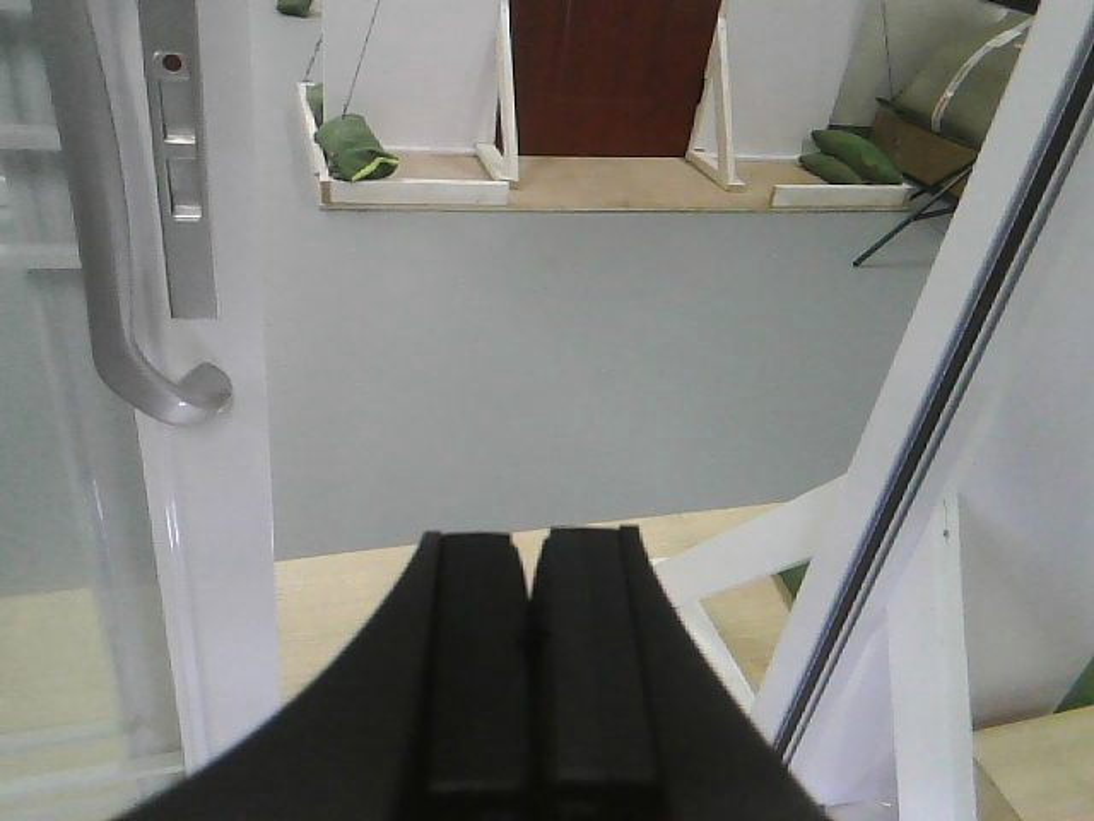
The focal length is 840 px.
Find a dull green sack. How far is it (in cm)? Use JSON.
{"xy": [347, 141], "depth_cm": 280.3}
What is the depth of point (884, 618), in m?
0.890
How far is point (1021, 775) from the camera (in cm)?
93.9
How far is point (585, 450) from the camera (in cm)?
183.3
